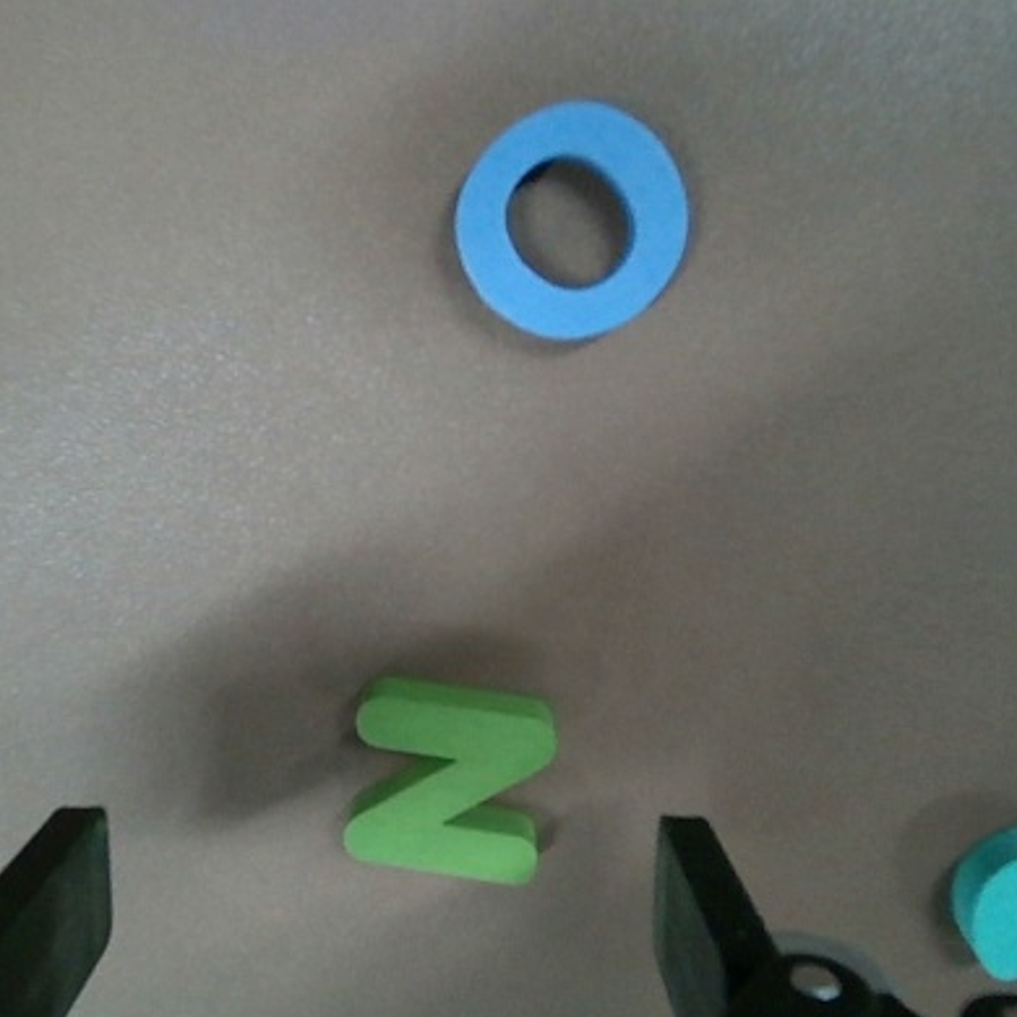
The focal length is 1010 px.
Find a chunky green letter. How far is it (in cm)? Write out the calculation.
Location: (481, 739)
Opposite edges: (435, 873), (462, 690)
Apparent span = sqrt((462 - 435)**2 + (873 - 690)**2) = 185 px
True span ~ 3.1 cm
Distance from the camera = focal length * true span / apparent span = 1010 * 3.1 / 185 = 16.9 cm
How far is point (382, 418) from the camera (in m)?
0.159
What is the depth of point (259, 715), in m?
0.170
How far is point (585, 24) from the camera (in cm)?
14.7
